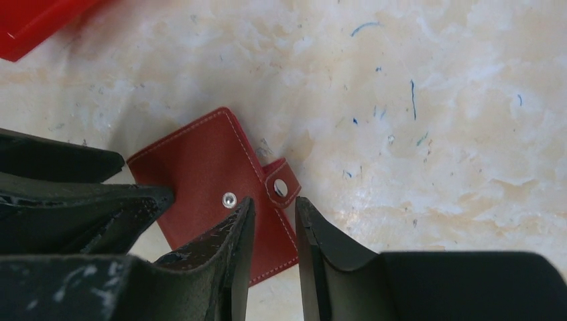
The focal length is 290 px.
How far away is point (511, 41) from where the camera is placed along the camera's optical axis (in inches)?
7.04

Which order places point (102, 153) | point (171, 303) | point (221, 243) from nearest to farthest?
point (171, 303), point (221, 243), point (102, 153)

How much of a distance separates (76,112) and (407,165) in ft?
0.73

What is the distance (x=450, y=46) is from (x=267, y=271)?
18.0 cm

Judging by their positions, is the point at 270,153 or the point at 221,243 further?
the point at 270,153

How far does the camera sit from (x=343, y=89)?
185 millimetres

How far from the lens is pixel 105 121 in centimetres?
19.3

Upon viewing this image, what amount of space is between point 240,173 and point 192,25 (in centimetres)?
10.2

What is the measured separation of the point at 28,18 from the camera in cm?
15.5

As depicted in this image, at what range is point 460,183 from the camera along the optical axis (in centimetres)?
18.6

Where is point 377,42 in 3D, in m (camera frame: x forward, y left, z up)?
(0.182, -0.059, 0.075)

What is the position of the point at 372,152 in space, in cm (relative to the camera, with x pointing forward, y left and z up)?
(18.7, -5.7, 0.5)

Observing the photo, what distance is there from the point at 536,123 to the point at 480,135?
35 millimetres

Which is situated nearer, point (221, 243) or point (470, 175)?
point (221, 243)

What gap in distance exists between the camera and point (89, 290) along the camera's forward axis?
3.1 centimetres

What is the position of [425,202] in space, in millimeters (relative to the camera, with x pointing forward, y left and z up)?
(187, -93, -27)

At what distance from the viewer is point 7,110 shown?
196 millimetres

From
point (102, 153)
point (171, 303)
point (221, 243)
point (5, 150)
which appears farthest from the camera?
point (102, 153)

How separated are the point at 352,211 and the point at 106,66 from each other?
18.9 centimetres

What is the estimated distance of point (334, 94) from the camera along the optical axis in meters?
0.19

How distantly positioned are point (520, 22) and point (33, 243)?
27.7 cm

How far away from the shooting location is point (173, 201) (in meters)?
0.17
